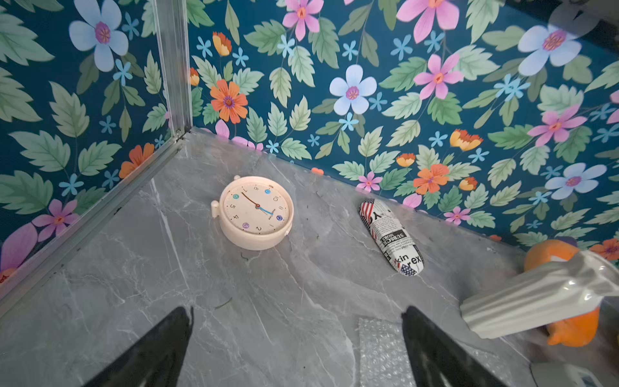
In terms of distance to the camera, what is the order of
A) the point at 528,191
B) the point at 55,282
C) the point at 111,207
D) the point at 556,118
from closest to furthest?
1. the point at 55,282
2. the point at 111,207
3. the point at 556,118
4. the point at 528,191

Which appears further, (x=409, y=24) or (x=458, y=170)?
(x=458, y=170)

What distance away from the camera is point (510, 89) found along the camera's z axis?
1.255ft

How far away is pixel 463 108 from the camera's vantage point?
0.414 metres

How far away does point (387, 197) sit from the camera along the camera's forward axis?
0.558 meters

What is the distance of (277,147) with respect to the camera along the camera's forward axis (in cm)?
53.7

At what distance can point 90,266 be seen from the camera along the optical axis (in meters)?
0.272

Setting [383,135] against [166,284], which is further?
[383,135]

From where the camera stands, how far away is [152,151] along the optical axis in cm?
47.0

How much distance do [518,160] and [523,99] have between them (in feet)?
0.418

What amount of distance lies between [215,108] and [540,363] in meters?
0.749

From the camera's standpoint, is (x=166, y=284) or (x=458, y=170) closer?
(x=166, y=284)

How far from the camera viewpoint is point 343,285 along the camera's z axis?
1.131ft

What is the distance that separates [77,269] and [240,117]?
0.376 metres

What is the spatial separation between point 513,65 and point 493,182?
235 mm

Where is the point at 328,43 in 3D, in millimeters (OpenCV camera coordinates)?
(48, -254, 390)

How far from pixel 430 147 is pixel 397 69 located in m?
0.176

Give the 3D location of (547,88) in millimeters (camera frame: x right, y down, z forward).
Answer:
(422, -169, 371)

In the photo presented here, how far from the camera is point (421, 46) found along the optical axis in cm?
36.7

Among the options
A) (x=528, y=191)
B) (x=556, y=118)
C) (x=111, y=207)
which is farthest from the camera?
(x=528, y=191)

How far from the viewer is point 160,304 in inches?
10.41

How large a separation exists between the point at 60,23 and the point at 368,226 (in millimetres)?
526

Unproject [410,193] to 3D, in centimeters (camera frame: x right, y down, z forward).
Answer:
(27.4, -0.1, 54.6)
